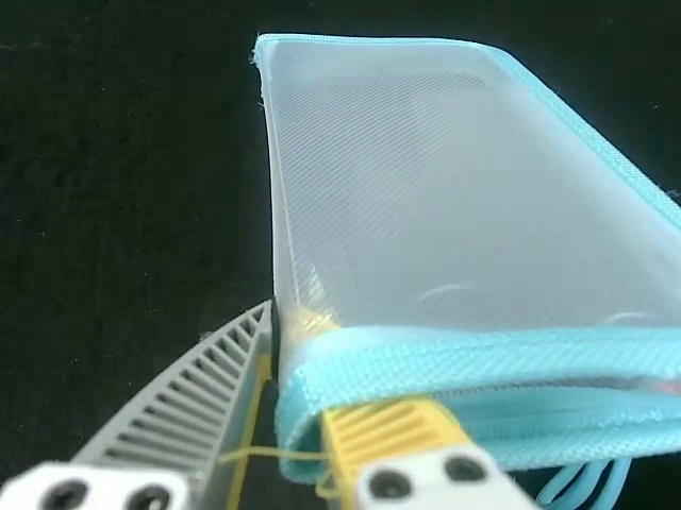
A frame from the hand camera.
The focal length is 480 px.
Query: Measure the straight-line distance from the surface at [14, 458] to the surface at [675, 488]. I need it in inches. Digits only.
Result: 12.8
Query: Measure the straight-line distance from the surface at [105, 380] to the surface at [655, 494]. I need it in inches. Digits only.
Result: 11.2
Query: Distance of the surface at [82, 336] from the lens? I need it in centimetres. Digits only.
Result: 25.6
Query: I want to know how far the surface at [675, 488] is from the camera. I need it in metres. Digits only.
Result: 0.242
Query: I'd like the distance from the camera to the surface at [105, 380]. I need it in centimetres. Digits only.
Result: 24.7
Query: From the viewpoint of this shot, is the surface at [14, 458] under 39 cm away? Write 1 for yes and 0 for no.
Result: 1
